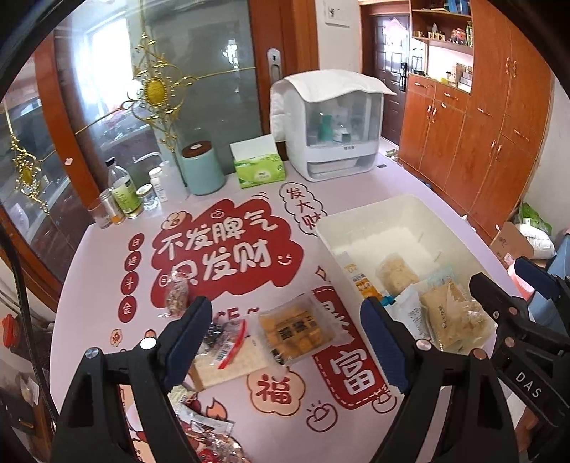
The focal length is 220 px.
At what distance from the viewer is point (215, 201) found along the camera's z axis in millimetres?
560

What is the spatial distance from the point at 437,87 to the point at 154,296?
222.9 cm

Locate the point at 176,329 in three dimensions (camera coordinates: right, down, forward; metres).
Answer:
(-0.046, 0.038, 0.081)

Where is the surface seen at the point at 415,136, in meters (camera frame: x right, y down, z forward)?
(1.274, -1.013, 1.654)

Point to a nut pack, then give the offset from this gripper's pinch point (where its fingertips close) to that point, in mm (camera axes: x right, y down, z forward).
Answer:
(176, 294), offset (-185, 56, 209)

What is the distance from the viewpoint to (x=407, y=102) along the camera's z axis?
60.83 inches

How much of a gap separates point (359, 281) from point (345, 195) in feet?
0.914

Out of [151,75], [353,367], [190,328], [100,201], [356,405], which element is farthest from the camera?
[100,201]

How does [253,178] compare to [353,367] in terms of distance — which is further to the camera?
[253,178]

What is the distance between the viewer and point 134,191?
52.7 cm

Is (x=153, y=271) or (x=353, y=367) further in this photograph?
(x=153, y=271)

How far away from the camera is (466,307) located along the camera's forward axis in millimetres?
262

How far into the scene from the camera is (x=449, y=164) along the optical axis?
141.1cm

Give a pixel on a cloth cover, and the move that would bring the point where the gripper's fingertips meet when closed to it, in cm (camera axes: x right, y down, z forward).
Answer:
(337, 84), offset (12.5, -39.9, 27.1)

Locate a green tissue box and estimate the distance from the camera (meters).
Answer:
(258,167), 0.558 meters

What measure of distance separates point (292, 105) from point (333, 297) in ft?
1.442

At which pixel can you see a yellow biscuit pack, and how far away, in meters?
(295, 329), 0.275 meters

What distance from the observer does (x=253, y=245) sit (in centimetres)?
44.3

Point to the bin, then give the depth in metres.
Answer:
(374, 213), 0.389 metres

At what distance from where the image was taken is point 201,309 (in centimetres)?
10.0

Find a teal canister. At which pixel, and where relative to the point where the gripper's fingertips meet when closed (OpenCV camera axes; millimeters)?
(201,167), offset (-216, -230, 394)

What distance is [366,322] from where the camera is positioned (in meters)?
0.105

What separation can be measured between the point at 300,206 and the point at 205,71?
468 mm
